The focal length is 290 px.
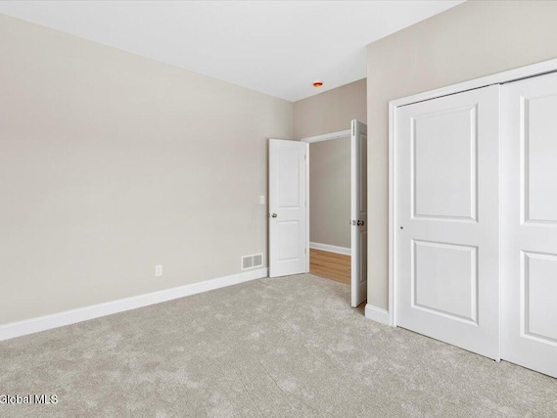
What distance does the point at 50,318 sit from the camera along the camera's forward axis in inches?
103

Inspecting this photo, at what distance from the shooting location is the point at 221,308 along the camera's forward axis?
10.3 feet

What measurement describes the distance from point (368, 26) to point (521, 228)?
2.05 m

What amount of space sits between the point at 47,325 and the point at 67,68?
238 centimetres

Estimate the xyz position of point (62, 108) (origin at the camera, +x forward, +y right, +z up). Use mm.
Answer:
(2685, -2017, 938)

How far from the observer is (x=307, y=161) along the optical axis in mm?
4682

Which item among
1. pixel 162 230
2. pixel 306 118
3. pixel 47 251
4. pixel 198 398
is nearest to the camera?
pixel 198 398

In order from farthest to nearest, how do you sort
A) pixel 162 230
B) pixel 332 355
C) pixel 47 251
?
1. pixel 162 230
2. pixel 47 251
3. pixel 332 355

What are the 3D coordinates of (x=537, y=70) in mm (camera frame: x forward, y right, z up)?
(2006, 1727, 920)

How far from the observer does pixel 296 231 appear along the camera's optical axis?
4567 mm

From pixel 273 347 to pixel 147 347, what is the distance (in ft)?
3.32

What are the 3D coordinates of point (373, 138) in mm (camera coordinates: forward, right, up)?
(2889, 921, 686)

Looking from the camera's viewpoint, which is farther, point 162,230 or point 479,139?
point 162,230

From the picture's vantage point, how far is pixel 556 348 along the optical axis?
6.47ft

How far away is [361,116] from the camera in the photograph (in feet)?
12.9

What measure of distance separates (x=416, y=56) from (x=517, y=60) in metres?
0.74

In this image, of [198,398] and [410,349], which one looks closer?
[198,398]

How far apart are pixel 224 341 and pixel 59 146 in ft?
7.62

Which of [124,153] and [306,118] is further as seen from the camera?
[306,118]

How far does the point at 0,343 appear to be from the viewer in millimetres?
2360

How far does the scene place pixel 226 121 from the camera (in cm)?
393

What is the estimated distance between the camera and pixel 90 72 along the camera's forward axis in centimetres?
283

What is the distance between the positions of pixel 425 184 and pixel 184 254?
2707mm
